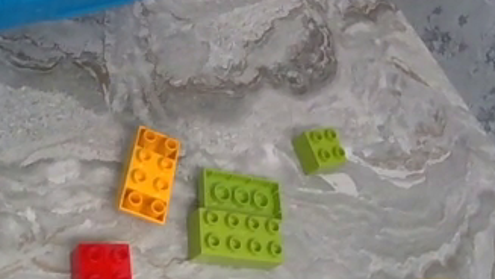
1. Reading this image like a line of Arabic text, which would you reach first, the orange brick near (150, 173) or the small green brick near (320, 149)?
the small green brick
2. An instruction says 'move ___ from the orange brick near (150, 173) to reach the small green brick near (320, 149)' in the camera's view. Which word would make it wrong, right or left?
left
